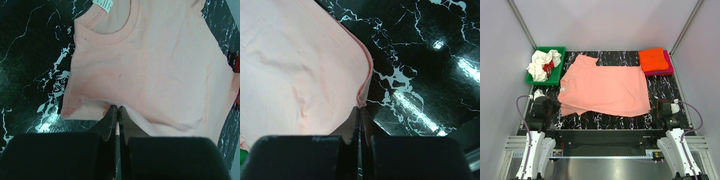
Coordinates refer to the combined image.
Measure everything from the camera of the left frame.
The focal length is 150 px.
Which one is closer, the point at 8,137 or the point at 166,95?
the point at 8,137

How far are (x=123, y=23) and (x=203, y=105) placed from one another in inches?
15.55

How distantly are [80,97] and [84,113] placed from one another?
5.1cm

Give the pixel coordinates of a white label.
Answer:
(103,4)

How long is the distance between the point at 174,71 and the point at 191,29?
15.2cm

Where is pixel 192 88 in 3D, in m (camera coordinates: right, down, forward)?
(0.228, -0.010, 0.459)

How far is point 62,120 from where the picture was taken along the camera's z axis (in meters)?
0.245

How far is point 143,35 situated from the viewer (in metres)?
0.332

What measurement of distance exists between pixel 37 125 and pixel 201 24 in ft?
1.730

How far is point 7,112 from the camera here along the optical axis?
203 millimetres

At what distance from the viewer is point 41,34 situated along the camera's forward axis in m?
0.219

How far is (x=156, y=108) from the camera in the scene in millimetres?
372

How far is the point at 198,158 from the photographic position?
0.031 metres

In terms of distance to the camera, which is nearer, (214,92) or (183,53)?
(183,53)

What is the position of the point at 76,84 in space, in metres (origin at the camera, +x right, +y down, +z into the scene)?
(-0.076, -0.012, 0.252)

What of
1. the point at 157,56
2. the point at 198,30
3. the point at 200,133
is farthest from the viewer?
the point at 200,133

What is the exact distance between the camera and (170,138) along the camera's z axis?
0.034 metres

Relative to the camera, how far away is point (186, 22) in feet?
1.374
